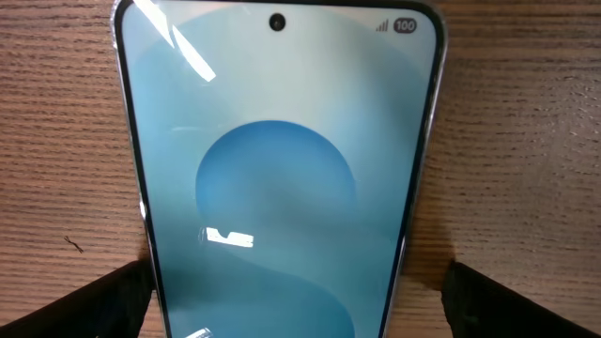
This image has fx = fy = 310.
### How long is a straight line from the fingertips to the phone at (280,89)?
5.8 cm

